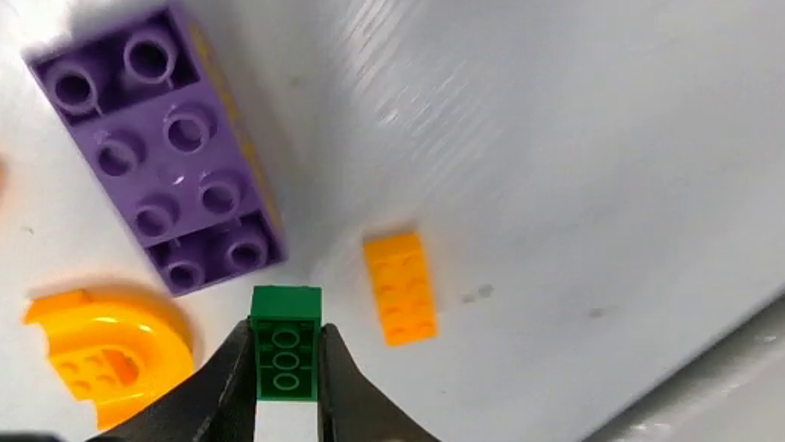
Once the picture is rotated 180 degrees, which would have the larger top-origin y pixel value, the small orange brick near column 401, row 284 or the purple brick near column 164, row 167?
(A) the small orange brick
(B) the purple brick
B
If you cropped inward from the left edge of this photo, which would be cut off first, the purple brick near column 164, row 167 or the small orange brick near column 401, row 284?
(A) the small orange brick
(B) the purple brick
B
Would a left-to-right scan of this photo reach the purple brick near column 164, row 167 before the small green brick near column 287, row 342?
(A) no
(B) yes
B
